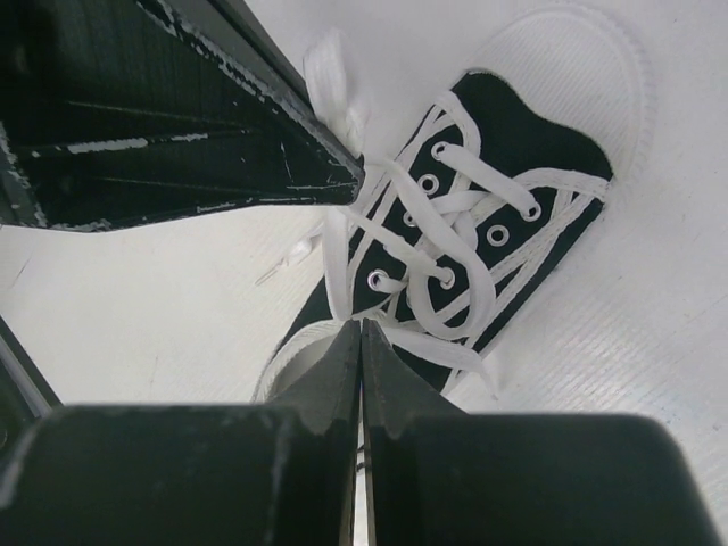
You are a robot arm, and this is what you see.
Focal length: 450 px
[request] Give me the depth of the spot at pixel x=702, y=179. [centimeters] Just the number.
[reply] 19.2
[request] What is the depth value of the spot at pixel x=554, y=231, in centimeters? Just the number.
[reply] 17.5
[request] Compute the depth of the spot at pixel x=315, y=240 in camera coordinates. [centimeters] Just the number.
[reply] 25.6
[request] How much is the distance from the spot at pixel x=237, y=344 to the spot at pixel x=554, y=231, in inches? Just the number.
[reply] 7.7
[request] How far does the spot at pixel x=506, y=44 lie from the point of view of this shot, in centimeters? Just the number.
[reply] 18.0
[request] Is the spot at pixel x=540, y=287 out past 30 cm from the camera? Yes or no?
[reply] no
